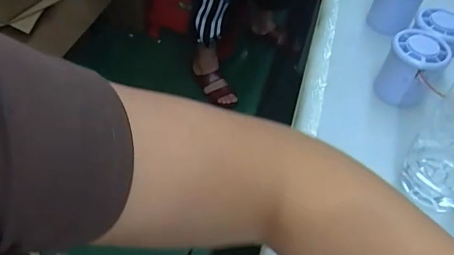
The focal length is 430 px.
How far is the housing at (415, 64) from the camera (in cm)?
42.9
